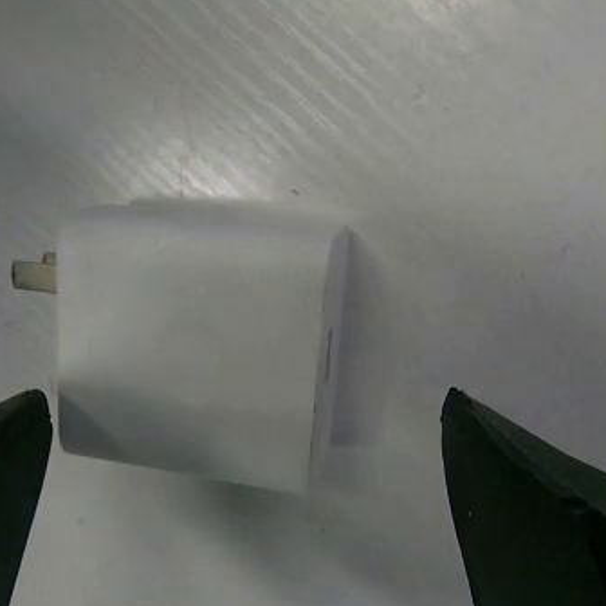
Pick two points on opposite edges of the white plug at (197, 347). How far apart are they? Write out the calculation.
Real span ≈ 6.8 cm
Edges: (58, 347), (358, 347)
Span in the image = 358 - 58 = 300 px
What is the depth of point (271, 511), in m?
0.182
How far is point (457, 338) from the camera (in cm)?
16.0
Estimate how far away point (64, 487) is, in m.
0.196
